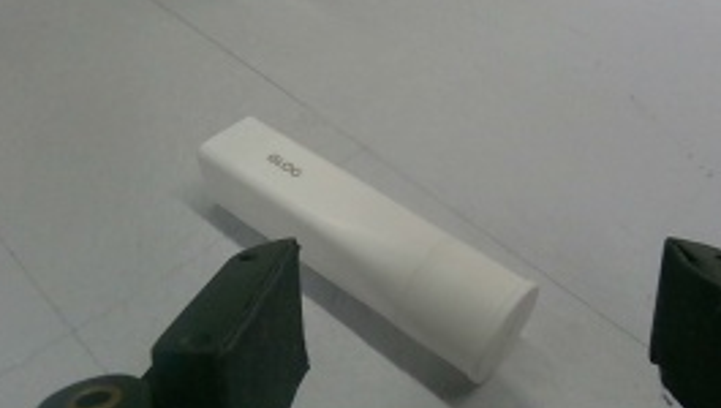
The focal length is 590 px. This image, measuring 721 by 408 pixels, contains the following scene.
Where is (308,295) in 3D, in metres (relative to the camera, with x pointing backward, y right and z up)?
(-0.148, -0.012, -0.023)

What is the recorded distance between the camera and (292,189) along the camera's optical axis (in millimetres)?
144

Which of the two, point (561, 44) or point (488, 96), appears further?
point (561, 44)

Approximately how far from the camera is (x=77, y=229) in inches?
6.44

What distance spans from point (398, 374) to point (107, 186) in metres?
0.099

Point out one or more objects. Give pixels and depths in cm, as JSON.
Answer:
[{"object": "white tube", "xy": [360, 240], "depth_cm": 13.2}]

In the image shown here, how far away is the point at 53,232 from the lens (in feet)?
0.534

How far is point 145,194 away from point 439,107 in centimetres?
9.5

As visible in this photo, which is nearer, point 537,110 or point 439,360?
point 439,360

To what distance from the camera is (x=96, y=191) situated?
0.567 ft

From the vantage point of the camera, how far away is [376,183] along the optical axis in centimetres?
17.5

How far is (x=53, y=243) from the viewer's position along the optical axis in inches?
6.32

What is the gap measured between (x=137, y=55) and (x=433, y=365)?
0.153 m

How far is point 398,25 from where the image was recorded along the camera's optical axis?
0.764ft

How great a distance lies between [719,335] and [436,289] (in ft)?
0.193

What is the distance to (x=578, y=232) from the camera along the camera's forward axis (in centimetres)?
16.1

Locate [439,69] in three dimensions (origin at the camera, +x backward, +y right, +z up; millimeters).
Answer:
(-214, 29, 48)

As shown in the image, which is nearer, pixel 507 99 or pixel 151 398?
pixel 151 398
